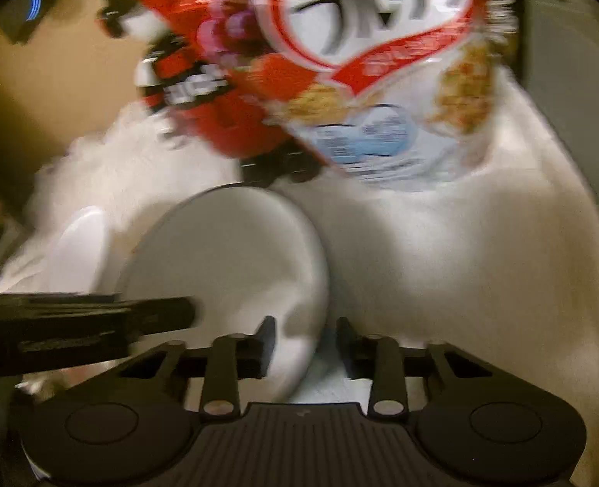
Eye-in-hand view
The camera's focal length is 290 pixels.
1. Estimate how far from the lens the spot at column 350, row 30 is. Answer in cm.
Along the camera's viewing axis, the spot at column 350, row 30 is 12.3 cm out.
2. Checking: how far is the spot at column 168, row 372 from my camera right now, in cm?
The distance from the camera to the spot at column 168, row 372 is 6.6 cm.
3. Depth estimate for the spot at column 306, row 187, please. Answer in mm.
From where the picture was taken, the spot at column 306, row 187 is about 241 mm away.
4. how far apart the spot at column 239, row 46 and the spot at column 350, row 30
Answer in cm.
The spot at column 239, row 46 and the spot at column 350, row 30 sit about 6.1 cm from each other.
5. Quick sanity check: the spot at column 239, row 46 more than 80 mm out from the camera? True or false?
true
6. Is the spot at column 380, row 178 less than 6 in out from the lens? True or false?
false
